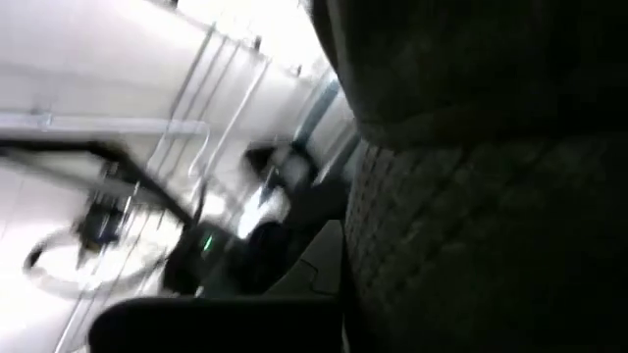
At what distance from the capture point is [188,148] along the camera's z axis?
3.105 meters

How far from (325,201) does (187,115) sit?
2977 mm

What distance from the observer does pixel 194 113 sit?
114.58 inches

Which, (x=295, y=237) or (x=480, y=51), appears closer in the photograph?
(x=480, y=51)

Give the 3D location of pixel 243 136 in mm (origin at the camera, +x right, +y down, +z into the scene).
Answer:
(-791, -468, 3500)

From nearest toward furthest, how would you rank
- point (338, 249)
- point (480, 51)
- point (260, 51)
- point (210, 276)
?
point (480, 51) → point (338, 249) → point (210, 276) → point (260, 51)

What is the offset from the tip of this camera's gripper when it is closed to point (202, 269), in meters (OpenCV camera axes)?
(-0.098, 0.052, 0.135)

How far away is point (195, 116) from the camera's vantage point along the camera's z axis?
293.1 cm

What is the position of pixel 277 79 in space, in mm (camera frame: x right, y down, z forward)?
(-407, -1064, 3378)

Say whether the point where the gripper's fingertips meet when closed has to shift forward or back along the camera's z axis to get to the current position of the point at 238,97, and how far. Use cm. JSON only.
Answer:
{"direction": "forward", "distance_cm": 305.5}

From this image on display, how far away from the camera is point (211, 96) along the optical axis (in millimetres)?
2930

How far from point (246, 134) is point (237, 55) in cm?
90.8

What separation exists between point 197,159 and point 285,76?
128.2cm

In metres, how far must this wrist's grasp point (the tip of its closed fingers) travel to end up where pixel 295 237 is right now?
0.114

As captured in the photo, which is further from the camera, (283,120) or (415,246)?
(283,120)

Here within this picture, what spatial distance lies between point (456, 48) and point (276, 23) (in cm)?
329.5

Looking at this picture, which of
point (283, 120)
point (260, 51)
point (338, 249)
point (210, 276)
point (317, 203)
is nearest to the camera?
point (338, 249)

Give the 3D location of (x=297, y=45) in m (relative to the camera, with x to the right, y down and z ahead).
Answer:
(-0.183, -1.408, 3.314)

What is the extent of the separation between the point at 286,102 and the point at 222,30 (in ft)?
3.874

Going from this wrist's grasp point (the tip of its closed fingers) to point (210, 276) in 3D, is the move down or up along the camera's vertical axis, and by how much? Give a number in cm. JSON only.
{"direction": "down", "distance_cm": 5.6}

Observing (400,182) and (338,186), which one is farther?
(338,186)

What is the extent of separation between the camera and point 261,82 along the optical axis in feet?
10.676

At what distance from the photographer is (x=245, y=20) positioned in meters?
2.734

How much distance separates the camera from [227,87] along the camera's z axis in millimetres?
3006

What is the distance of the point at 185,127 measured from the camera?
2938 millimetres

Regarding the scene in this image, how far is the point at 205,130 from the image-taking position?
122.98 inches

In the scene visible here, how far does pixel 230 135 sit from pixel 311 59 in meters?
1.269
